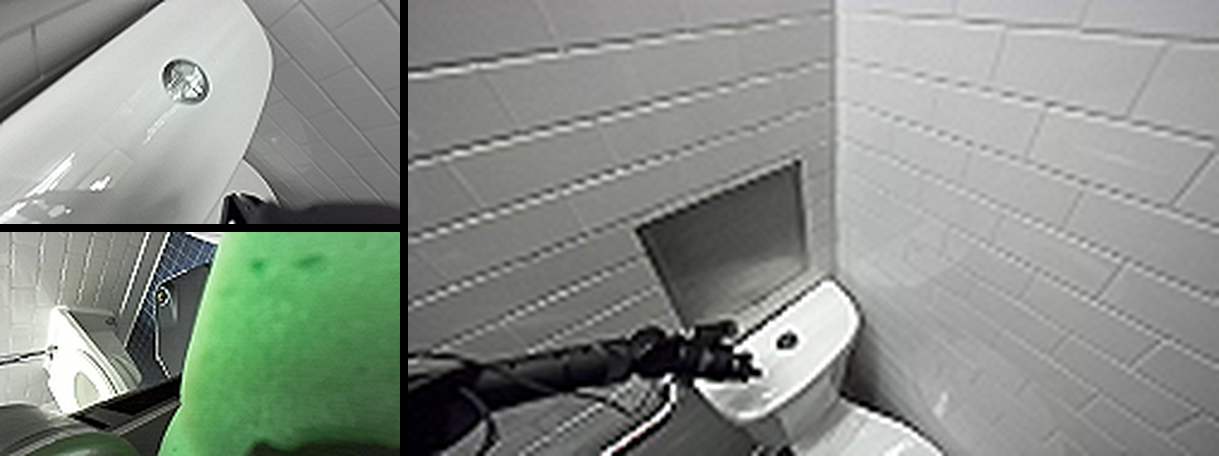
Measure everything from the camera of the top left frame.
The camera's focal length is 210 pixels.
**Could you tell me the width of the shiny button at <186, 80>?**
2.1 inches.

**Please report the distance between the lens and the shiny button at <186, 80>.**
9.6 inches.

